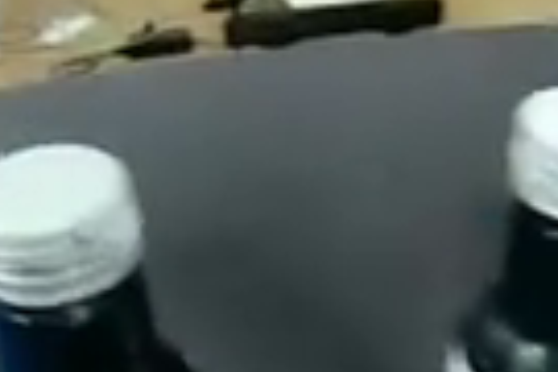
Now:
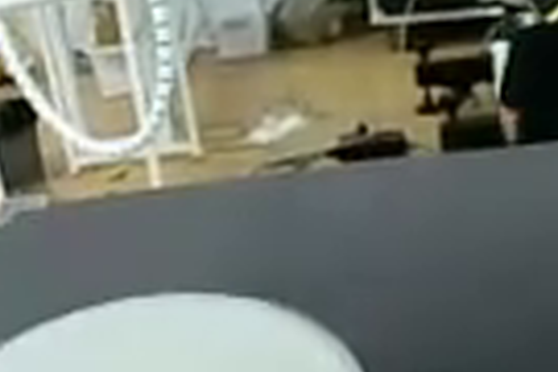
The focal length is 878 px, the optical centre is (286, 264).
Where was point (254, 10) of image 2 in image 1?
out of view
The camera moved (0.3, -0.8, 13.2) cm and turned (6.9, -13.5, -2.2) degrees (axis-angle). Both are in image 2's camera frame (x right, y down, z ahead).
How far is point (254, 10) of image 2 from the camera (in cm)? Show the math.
In image 1: out of view, so can't triangulate
Depth by eye ≈ 399.2 cm
